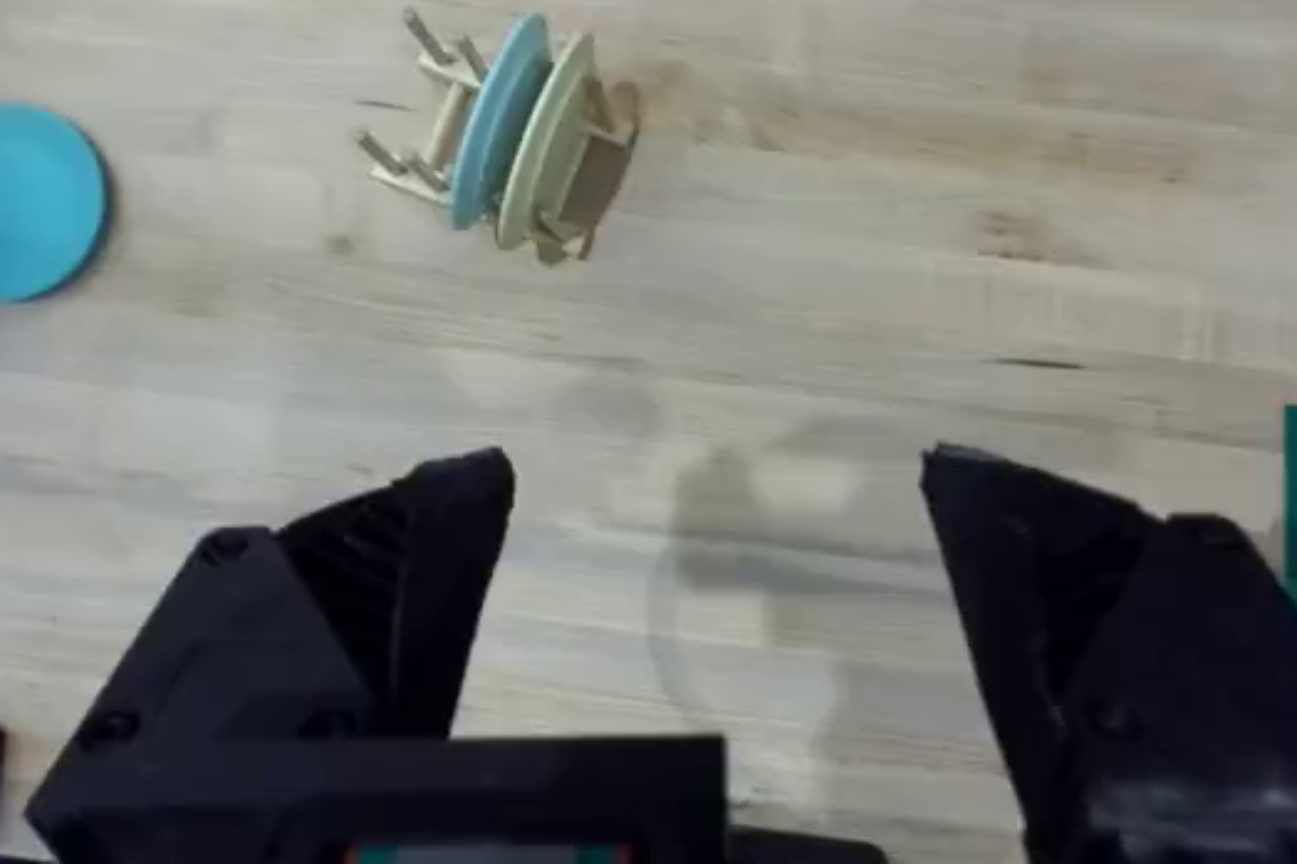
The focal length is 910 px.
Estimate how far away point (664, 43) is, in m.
0.525
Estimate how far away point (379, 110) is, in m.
0.526
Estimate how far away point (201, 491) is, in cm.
51.5
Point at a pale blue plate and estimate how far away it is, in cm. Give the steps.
Position in the image: (11, 179)
Edge pixels: (7, 105), (7, 300)
Span in the image = 300 - 105 = 195 px
True span ≈ 11.5 cm
Distance from the camera = focal length × true span / span in the image = 910 × 11.5 / 195 = 53.7 cm
